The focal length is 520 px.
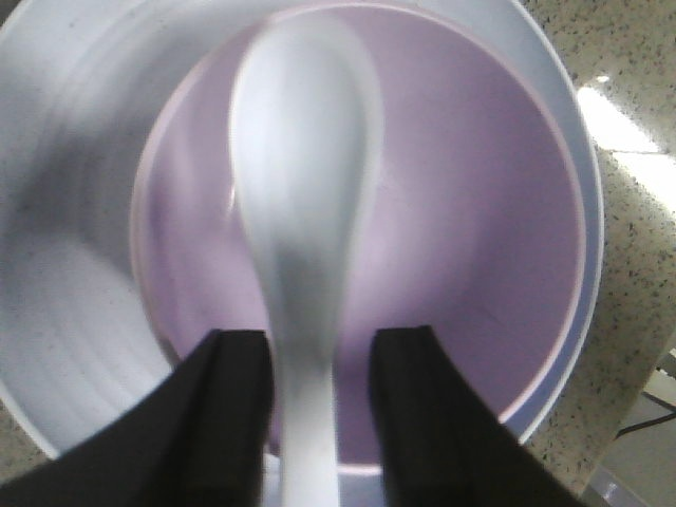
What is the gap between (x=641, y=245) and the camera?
0.248m

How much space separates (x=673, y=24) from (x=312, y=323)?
26.1 centimetres

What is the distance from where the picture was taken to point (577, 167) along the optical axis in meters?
0.204

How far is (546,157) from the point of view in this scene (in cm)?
16.5

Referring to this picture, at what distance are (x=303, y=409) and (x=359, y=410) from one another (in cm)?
4.2

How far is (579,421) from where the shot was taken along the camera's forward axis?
234 mm

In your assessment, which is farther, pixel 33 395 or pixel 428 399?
pixel 33 395

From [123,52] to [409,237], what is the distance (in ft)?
0.417

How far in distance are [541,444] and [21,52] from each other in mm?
253

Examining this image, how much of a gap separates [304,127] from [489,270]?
0.306ft

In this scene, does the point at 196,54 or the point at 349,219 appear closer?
the point at 349,219

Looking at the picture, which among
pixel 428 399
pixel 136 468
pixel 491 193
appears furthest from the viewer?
pixel 491 193

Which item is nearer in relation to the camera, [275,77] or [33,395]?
[275,77]

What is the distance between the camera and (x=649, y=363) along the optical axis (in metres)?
0.243

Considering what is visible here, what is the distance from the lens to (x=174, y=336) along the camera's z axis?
143mm

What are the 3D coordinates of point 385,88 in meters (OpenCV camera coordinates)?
(0.020, -0.050, 0.180)

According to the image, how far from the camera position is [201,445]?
0.075 meters

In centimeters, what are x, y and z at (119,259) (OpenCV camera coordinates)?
(-7.5, 1.0, 18.9)

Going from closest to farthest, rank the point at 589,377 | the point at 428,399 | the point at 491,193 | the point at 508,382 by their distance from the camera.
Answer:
1. the point at 428,399
2. the point at 508,382
3. the point at 491,193
4. the point at 589,377

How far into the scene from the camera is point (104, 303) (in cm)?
18.5

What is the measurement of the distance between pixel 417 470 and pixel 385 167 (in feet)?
0.469

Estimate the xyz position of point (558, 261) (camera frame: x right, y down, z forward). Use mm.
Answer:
(72, 9, 163)

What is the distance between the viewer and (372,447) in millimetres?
135
